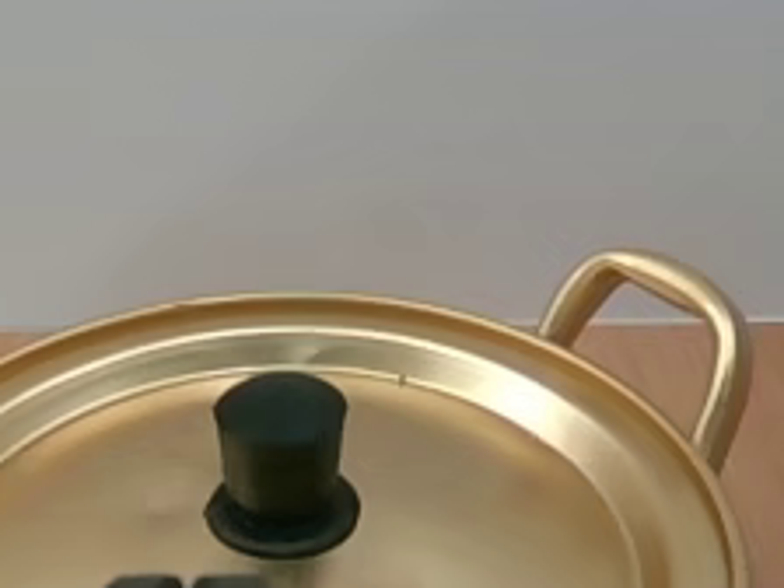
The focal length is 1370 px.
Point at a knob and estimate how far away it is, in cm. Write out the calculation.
Location: (285, 463)
Opposite edges: (281, 372), (281, 558)
Size in the image = 558 - 372 = 186 px
True size ≈ 3.2 cm
Distance = focal length · true size / size in the image = 1370 · 3.2 / 186 = 23.6 cm
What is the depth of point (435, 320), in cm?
30.8
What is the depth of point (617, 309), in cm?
44.1
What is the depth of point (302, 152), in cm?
41.2
